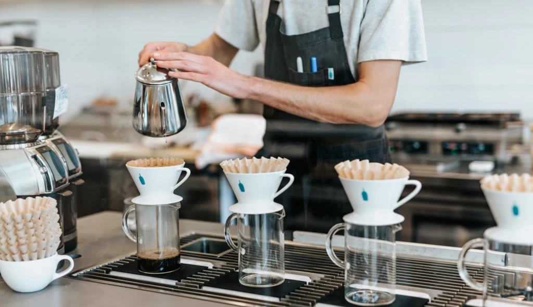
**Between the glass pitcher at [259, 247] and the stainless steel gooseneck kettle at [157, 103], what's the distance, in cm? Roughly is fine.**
~42 centimeters

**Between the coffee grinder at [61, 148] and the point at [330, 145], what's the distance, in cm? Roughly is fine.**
~75 centimeters

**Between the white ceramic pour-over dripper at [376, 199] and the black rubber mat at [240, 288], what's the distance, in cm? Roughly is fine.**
~29 centimeters

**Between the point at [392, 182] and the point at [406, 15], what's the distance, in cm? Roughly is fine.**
~68 centimeters

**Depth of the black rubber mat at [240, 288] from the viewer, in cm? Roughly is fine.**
~150 centimeters

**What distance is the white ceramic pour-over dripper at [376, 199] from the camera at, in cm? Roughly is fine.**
~138 centimeters

